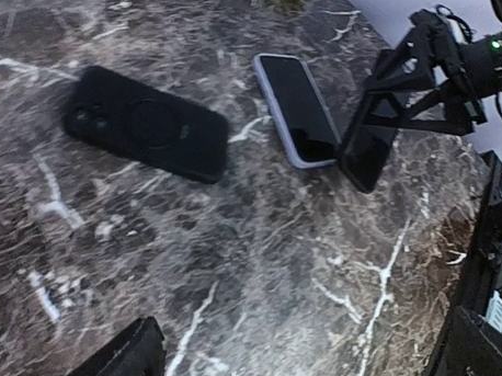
To center on the phone case @ (117, 114), the arm must translate left.
The along-axis distance from the fingertips to the phone case @ (117, 114) works out to 0.216 m.
